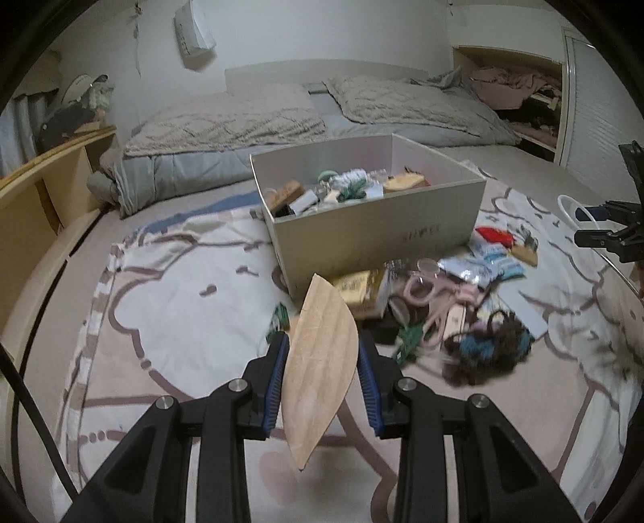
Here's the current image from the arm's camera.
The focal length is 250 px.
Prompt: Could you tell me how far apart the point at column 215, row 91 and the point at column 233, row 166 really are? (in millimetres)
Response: Estimated: 562 mm.

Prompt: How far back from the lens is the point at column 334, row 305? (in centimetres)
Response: The camera is 12.3 cm from the point at column 334, row 305.

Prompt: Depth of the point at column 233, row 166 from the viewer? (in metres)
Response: The point at column 233, row 166 sits about 0.645 m away.

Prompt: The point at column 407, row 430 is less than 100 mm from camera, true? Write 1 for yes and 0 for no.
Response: 1

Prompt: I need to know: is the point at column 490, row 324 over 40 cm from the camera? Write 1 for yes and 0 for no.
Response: 0

